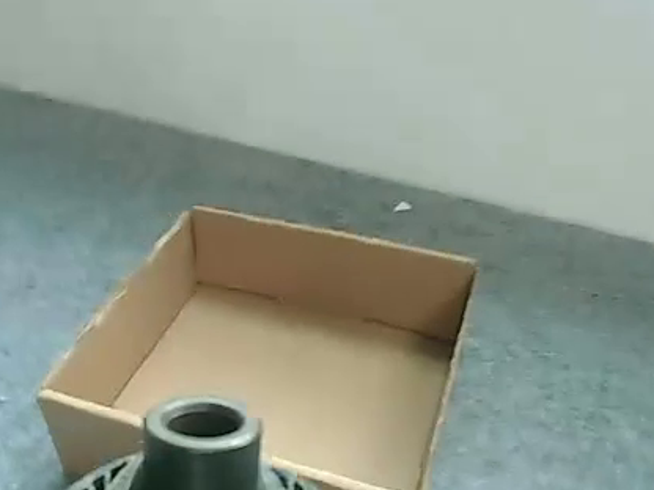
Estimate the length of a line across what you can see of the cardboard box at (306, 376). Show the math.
Real span ≈ 17.1 cm
Endpoints: (88, 324), (443, 410)
Span in the image = √((443 − 88)² + (410 − 324)²) = 365 px
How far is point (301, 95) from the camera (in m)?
0.500
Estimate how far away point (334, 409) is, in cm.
34.2
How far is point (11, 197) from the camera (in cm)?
49.9
